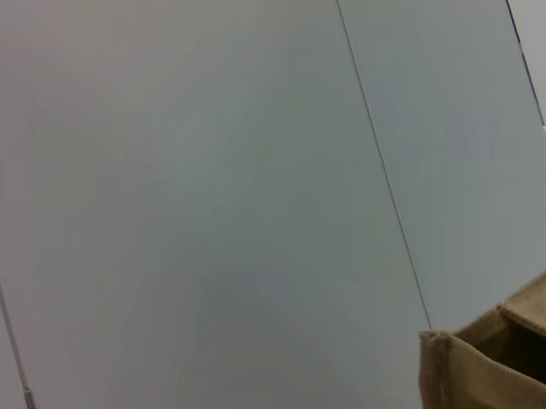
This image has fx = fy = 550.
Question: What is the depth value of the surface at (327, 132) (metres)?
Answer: Maybe 0.557 metres.

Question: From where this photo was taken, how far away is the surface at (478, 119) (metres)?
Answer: Roughly 0.746 metres from the viewpoint.

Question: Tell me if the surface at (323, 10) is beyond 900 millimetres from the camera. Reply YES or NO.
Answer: NO

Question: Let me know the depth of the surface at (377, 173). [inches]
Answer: Around 23.4 inches.

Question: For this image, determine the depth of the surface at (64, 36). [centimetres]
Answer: The depth is 40.3 centimetres.

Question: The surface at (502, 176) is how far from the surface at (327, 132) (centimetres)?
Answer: Approximately 32.4 centimetres.

